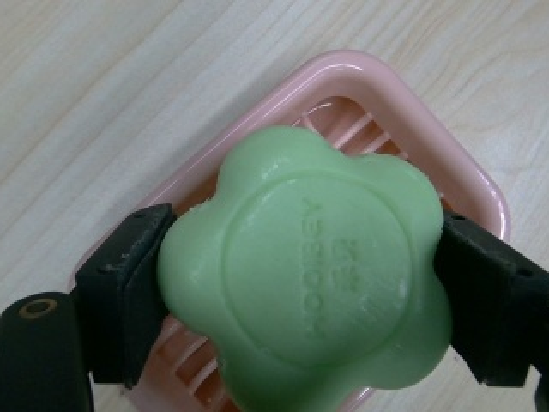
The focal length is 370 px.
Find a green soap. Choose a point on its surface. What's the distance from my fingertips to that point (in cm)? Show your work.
Where the fingertips would meet: at (292, 230), depth ~ 11.4 cm
Green soap: at (297, 275), depth ~ 7.3 cm
Forward = object depth - fingertip depth = 7.3 - 11.4 = -4.1 cm
Right of the fingertips ~ -0.2 cm
Down from the fingertips ~ 0.6 cm
Distance = sqrt(forward**2 + right**2 + down**2) = sqrt((-4.1)**2 + (-0.2)**2 + 0.6**2) = 4.1 cm
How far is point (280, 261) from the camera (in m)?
0.073
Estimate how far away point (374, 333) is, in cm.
7.4
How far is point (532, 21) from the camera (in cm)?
15.3
